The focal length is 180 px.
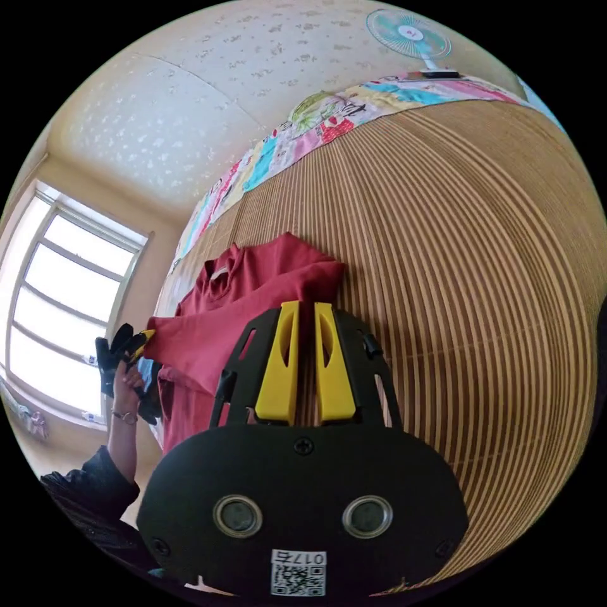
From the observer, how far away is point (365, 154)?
0.220m

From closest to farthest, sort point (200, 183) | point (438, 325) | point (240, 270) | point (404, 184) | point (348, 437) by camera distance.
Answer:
point (348, 437) → point (438, 325) → point (404, 184) → point (240, 270) → point (200, 183)

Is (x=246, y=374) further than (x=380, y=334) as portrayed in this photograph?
No

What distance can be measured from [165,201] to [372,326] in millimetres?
1833

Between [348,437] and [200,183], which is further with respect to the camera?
[200,183]

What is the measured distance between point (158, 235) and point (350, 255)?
1841 mm

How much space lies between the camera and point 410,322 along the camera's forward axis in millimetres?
123

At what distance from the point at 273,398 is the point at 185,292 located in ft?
1.908

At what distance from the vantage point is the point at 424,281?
0.126 meters

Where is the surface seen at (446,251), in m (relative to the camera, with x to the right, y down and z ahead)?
(0.123, -0.049, 0.119)

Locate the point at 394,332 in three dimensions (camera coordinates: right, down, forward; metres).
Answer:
(0.071, 0.018, 0.128)

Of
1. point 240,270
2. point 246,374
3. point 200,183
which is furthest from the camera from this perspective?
point 200,183

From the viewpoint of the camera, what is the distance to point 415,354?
113 mm

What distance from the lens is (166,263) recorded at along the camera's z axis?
128.6 cm

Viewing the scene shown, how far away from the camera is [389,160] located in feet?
0.607

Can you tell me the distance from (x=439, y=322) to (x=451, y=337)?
0.048 ft

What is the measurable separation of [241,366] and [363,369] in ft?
0.181

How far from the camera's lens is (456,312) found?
0.341 feet

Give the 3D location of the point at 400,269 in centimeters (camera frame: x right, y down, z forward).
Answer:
(8.5, -3.5, 14.1)

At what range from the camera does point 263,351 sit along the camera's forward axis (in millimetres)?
84

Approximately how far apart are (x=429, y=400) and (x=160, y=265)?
6.017ft

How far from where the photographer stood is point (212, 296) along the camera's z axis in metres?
0.299

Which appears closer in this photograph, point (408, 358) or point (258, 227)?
point (408, 358)
